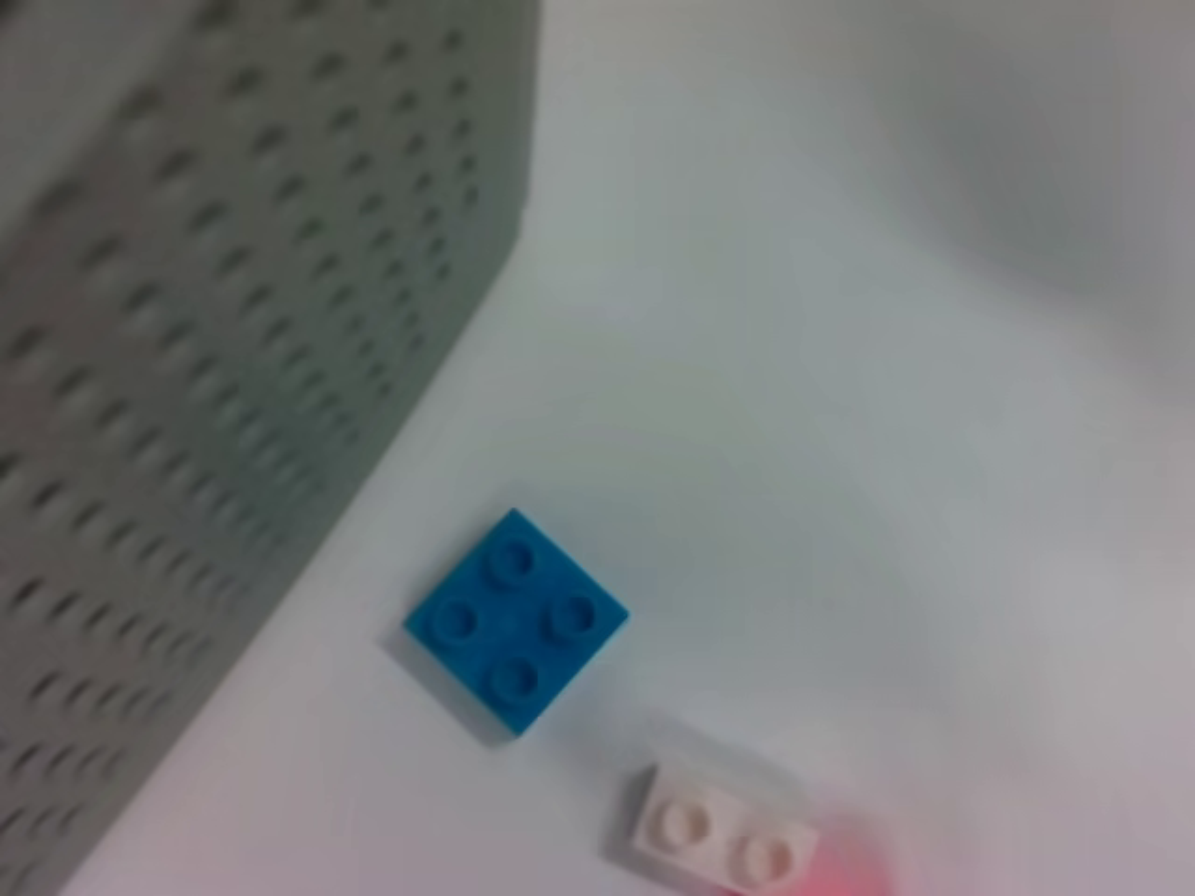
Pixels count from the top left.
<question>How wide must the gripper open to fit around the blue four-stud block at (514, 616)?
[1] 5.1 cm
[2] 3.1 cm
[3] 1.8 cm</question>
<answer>[2] 3.1 cm</answer>
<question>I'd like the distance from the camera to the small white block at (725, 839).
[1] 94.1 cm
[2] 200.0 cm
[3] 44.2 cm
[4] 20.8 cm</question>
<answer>[4] 20.8 cm</answer>
